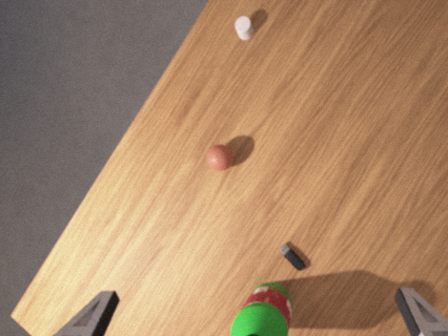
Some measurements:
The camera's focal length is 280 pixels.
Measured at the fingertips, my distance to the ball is 0.31 m.
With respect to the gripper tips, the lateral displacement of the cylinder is 0.02 m left.
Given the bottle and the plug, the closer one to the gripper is the bottle.
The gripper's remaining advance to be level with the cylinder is 0.42 m.
